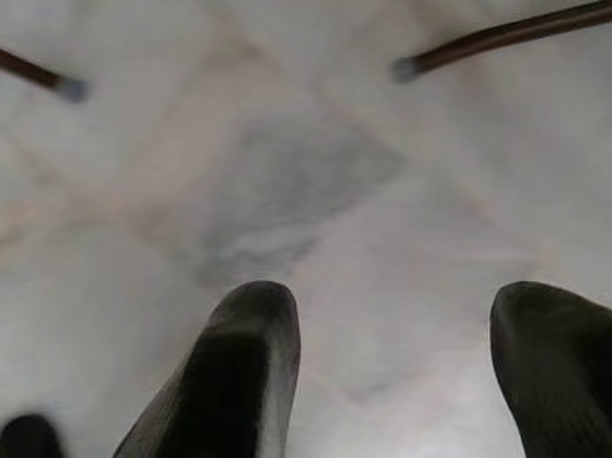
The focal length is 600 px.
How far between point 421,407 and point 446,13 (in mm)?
513

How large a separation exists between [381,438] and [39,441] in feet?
1.085

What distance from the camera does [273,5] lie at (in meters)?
0.807

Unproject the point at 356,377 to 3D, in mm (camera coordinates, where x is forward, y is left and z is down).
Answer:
(622, -53, 159)

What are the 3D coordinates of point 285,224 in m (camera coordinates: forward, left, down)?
(0.671, 0.023, -0.004)

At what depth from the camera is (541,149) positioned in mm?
756

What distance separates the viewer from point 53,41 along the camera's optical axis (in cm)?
78.9

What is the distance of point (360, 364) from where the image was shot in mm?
625

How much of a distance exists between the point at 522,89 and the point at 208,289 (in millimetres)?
475

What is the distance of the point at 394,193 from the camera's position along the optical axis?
0.676 m

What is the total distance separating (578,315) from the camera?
0.258ft

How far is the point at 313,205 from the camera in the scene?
0.676m

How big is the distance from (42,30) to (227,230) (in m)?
0.385

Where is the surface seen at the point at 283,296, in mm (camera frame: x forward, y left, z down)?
(92, 3, 11)

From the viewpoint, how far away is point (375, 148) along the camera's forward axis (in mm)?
704

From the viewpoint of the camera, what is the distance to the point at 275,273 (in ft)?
2.158
